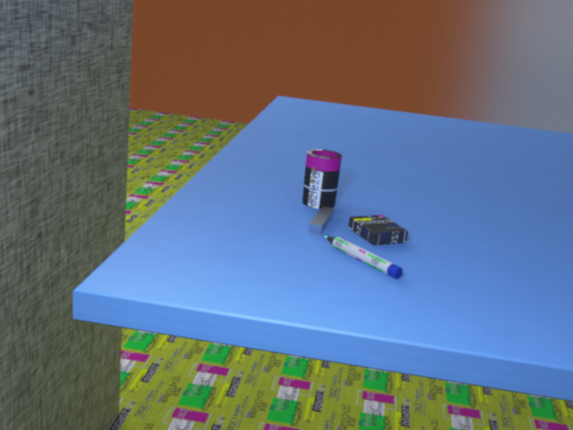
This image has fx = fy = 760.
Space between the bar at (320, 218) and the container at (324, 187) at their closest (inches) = 0.9
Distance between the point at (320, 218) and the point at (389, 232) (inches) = 3.2
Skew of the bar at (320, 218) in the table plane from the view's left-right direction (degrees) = 75
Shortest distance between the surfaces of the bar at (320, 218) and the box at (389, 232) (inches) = 0.9
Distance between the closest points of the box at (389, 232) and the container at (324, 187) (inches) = 2.7
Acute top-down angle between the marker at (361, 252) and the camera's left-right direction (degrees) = 51
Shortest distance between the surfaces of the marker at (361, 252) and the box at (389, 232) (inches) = 1.4
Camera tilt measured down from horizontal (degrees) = 19
